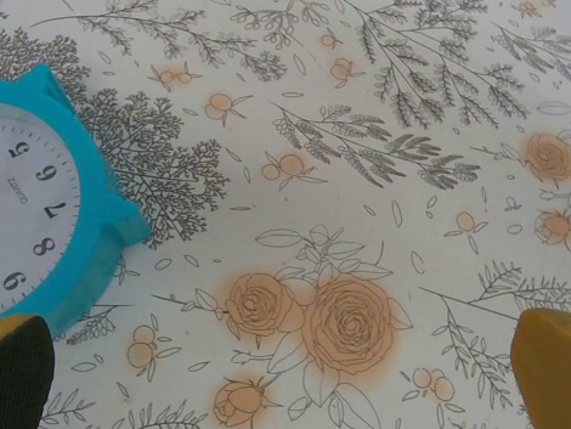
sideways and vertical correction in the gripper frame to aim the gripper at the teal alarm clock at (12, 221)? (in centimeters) left by 10.3 centimeters, down by 3.0 centimeters
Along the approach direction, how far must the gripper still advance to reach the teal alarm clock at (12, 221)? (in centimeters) 8.5 centimeters
